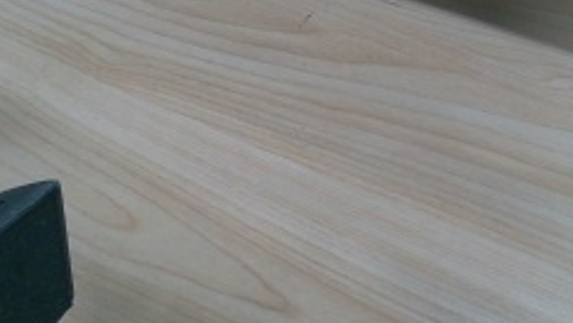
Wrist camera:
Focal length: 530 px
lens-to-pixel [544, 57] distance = 0.168 metres
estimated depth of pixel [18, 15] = 0.150 metres
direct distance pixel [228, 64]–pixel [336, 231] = 0.060 metres
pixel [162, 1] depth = 0.164 metres
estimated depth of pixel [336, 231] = 0.109 metres
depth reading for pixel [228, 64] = 0.145 metres
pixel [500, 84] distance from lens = 0.154 metres
